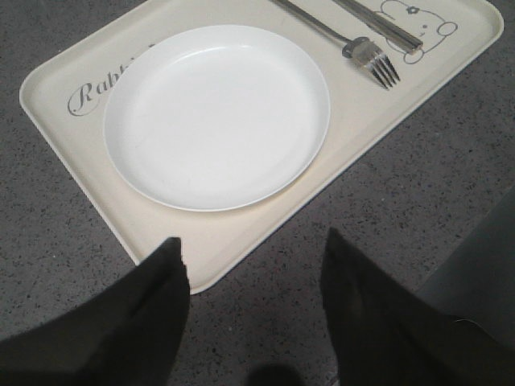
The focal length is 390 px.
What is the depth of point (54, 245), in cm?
29.9
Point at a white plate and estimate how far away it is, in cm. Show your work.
Location: (217, 117)
Opposite edges: (105, 117), (329, 117)
Size in pixels = 329 - 105 = 224 px
Physical size ≈ 18.4 cm
Depth = focal length * physical size / size in pixels = 390 * 18.4 / 224 = 32.0 cm
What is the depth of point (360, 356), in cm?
9.1
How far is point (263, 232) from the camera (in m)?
0.288
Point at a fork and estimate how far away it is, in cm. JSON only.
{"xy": [365, 54], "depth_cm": 34.0}
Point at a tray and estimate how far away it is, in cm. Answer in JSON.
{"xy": [63, 94], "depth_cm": 36.8}
